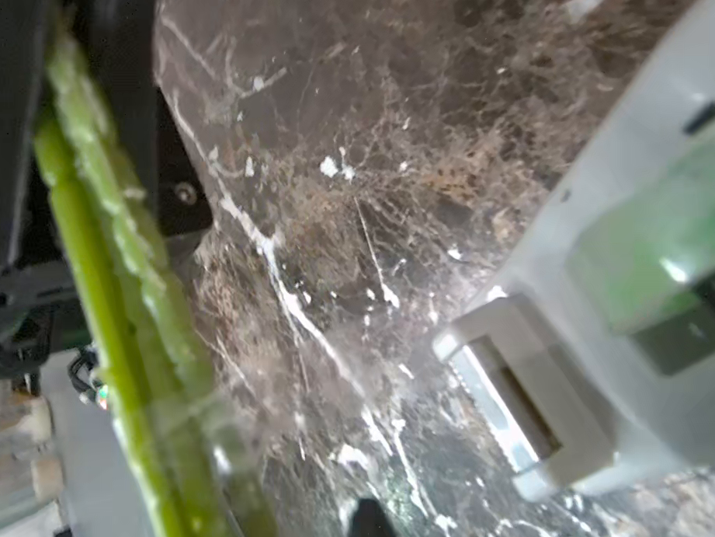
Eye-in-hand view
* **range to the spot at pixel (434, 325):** 18.6 cm
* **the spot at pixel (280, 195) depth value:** 24.3 cm
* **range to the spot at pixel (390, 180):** 19.0 cm
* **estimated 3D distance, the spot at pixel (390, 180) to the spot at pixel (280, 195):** 7.1 cm
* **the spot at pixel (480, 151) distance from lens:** 16.3 cm
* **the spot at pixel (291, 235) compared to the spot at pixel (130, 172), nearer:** The spot at pixel (130, 172)
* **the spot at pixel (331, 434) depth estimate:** 23.9 cm
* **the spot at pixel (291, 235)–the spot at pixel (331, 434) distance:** 8.5 cm
